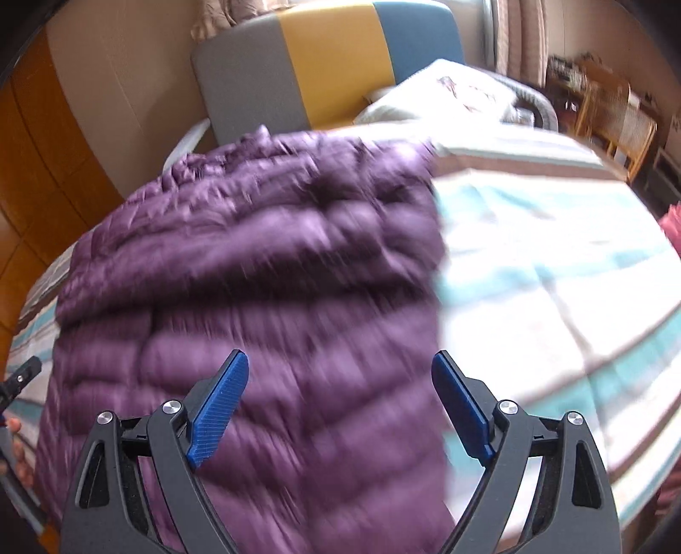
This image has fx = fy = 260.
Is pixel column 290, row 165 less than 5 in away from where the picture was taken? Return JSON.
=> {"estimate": false}
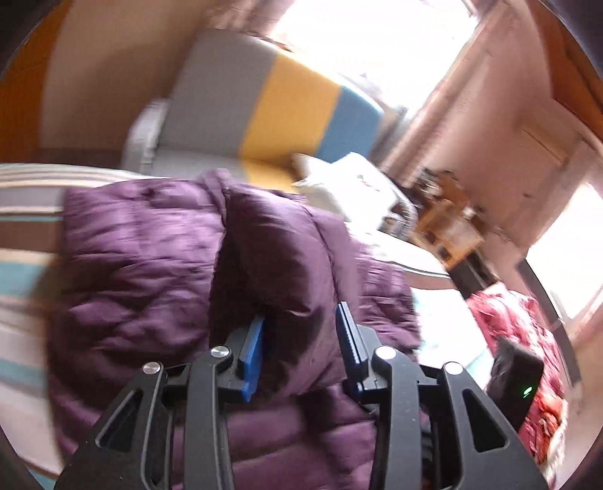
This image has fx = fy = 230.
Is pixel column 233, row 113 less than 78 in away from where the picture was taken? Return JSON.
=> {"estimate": true}
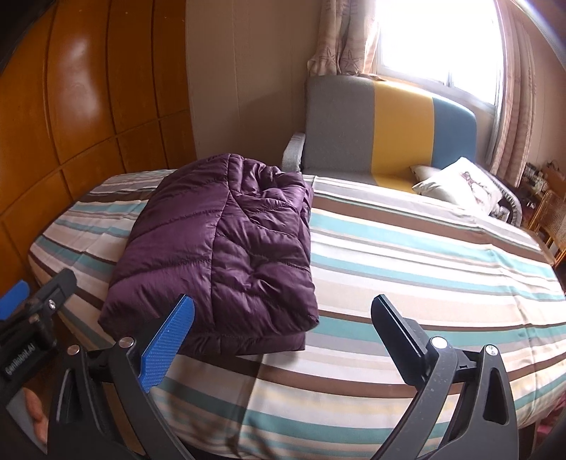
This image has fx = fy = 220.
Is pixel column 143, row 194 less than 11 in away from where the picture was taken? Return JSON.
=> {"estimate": false}
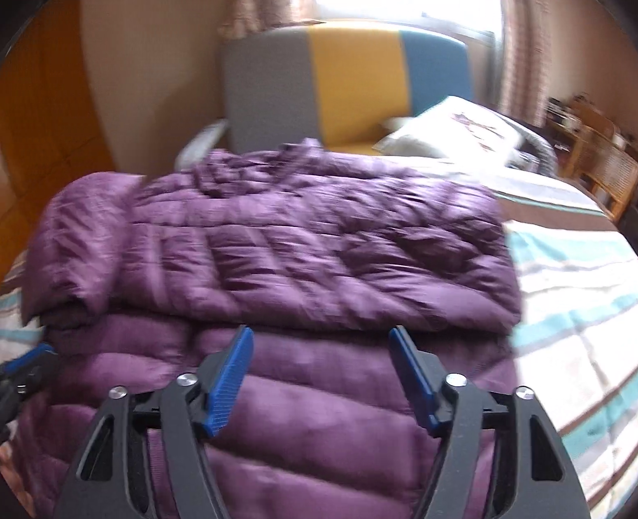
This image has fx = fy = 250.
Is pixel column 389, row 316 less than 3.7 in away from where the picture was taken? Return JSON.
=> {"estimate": false}
